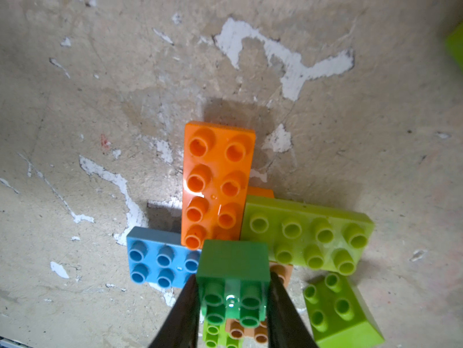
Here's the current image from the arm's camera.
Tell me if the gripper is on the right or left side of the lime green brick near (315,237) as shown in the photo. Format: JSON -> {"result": "left"}
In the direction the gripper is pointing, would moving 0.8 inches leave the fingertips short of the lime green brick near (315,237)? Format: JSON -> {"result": false}
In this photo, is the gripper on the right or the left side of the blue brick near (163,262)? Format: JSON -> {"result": "right"}
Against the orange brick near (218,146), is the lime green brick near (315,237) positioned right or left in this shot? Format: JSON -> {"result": "right"}
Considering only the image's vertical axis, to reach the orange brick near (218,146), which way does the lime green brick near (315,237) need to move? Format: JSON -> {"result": "up"}
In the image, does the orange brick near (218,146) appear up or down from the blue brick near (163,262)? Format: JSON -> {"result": "up"}
